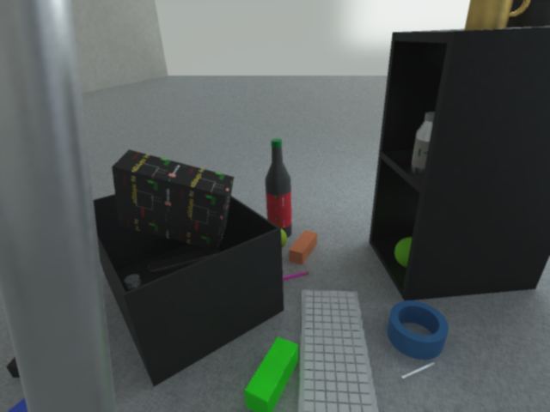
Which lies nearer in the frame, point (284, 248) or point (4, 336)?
point (4, 336)

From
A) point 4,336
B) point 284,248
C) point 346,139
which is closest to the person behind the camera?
point 4,336

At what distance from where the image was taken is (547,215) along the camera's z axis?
2.257 feet

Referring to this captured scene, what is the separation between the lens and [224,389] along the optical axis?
1.947 feet

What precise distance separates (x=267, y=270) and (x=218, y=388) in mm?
229

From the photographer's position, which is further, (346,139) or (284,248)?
(346,139)

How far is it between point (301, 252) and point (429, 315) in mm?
337

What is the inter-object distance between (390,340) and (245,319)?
0.976 feet

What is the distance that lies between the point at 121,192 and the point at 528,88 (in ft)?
2.476

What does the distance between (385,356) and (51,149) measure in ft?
2.127

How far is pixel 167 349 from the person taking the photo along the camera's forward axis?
1.935 ft

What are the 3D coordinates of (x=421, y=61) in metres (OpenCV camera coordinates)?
(0.330, -0.326, 0.745)

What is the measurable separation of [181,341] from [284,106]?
2.520 metres

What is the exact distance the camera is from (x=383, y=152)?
2.735 feet

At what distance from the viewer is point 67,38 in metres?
0.200

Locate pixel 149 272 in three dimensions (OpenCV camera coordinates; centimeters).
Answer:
(-34.0, 18.0, 89.3)

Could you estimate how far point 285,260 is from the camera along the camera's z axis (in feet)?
3.022

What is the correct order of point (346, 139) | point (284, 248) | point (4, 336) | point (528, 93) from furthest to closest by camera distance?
point (346, 139) > point (284, 248) > point (4, 336) > point (528, 93)

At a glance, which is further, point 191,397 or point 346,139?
point 346,139

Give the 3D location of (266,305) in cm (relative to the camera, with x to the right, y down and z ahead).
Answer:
(-1.8, 21.6, 71.3)

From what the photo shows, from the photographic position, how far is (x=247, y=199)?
1270 millimetres

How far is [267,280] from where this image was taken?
2.247ft

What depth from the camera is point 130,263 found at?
3.008 feet
